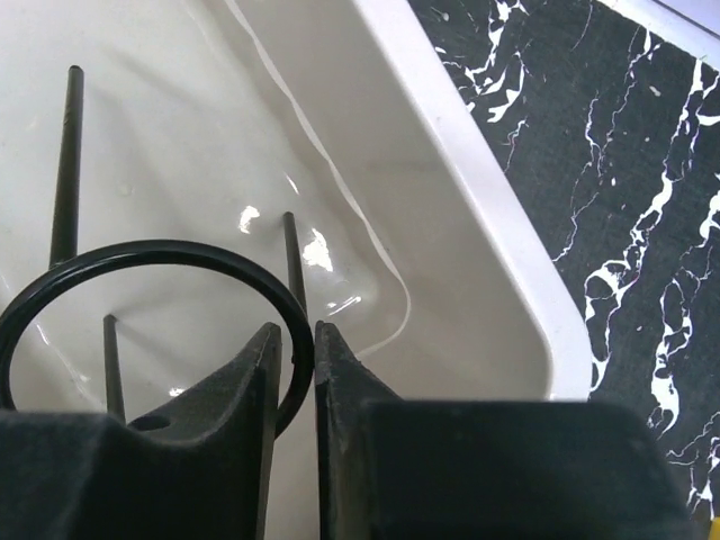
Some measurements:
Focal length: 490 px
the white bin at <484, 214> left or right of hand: Right.
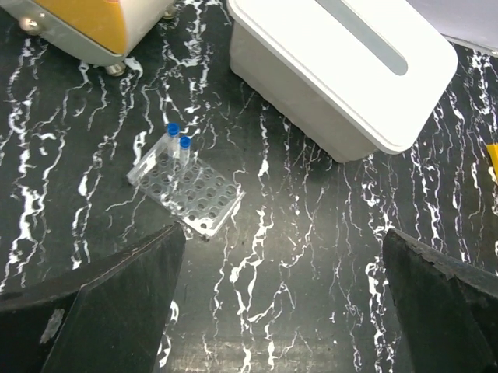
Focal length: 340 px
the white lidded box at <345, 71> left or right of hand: Right.
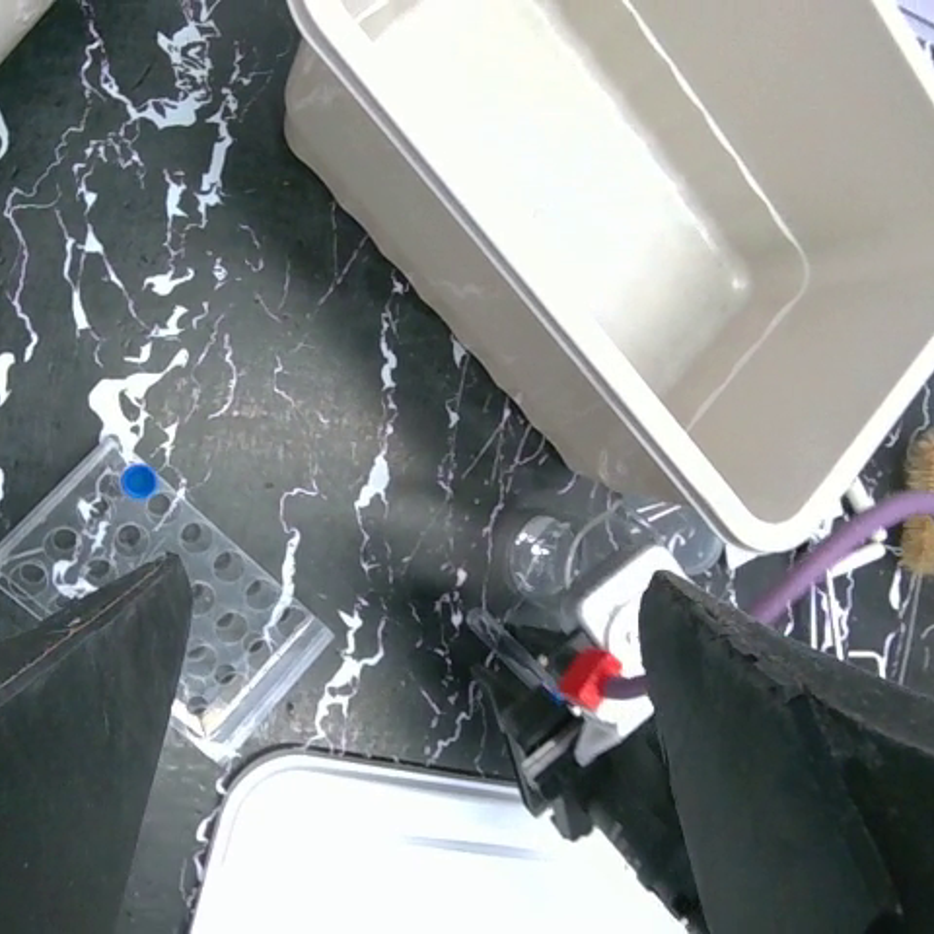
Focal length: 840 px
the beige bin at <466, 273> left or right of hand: Right.
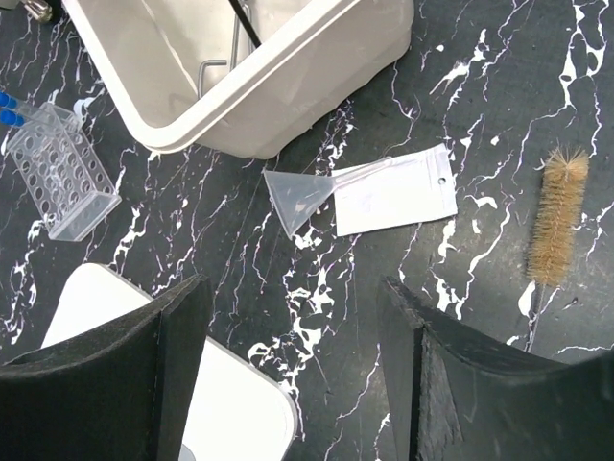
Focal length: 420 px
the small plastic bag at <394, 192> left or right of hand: Right.
